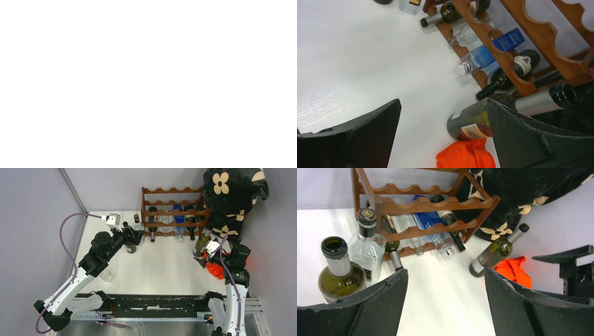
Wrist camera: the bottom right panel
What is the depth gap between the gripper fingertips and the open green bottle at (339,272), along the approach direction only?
approximately 4.3 centimetres
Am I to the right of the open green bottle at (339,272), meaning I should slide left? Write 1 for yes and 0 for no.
1
